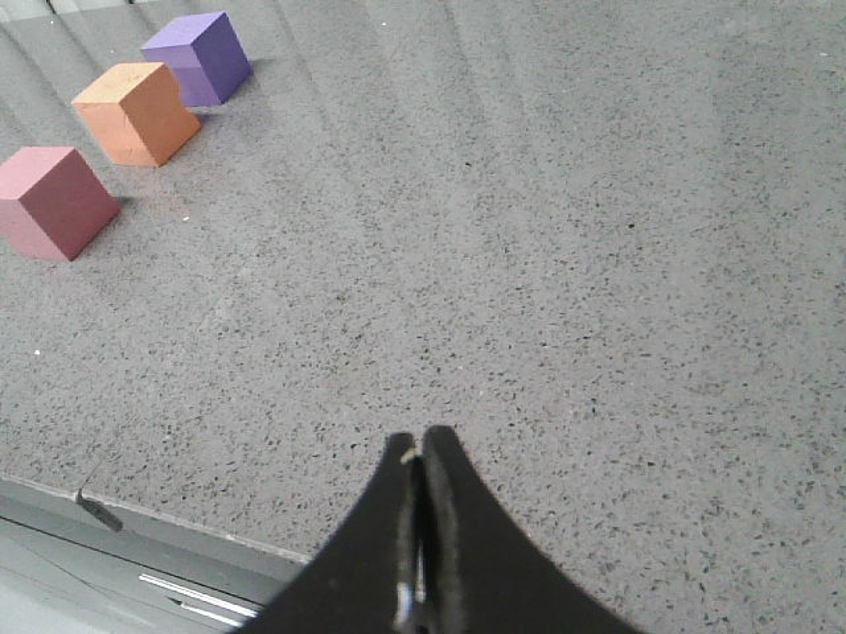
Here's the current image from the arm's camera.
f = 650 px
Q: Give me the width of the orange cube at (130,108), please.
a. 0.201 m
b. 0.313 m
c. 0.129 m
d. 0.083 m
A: d. 0.083 m
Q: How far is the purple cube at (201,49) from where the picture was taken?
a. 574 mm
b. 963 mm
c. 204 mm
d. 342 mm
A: a. 574 mm
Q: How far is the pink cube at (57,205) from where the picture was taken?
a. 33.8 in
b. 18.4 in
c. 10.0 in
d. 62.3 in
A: b. 18.4 in
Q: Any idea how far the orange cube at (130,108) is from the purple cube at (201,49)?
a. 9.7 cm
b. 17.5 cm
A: a. 9.7 cm
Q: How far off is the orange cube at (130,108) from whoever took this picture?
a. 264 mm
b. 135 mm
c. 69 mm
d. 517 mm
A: d. 517 mm
